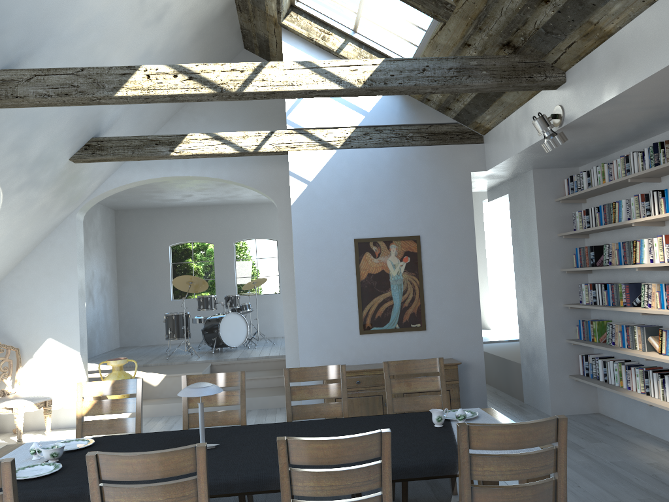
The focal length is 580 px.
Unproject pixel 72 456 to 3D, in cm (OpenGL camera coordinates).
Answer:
(-145, -114, -320)

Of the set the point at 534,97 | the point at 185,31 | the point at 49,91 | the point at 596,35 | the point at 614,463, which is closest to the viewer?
the point at 596,35

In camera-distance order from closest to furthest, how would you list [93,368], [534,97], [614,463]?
[614,463] < [534,97] < [93,368]

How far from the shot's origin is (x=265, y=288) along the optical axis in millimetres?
12758

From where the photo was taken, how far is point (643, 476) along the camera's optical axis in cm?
445

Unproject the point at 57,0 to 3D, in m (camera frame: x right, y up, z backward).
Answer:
(-2.00, 1.81, -4.19)

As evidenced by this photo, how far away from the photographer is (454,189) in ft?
21.3

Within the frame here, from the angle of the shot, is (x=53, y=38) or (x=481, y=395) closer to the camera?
(x=53, y=38)

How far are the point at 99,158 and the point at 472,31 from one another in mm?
4044

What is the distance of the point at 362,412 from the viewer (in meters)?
5.93

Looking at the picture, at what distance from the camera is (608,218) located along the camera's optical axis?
18.7ft

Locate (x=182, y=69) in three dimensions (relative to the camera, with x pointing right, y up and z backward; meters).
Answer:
(-1.15, 1.37, -4.37)

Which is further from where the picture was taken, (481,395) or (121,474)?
(481,395)

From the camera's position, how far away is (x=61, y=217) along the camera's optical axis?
286 inches

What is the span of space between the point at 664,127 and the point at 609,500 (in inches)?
120

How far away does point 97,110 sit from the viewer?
589 centimetres

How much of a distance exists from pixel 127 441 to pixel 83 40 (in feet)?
10.8

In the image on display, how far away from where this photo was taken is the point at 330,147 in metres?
6.43

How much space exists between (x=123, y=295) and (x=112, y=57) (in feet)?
26.2

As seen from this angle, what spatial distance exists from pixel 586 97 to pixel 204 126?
4883mm

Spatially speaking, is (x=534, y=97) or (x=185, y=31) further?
(x=185, y=31)

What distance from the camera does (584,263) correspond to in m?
6.24

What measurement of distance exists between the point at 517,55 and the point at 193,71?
253 centimetres
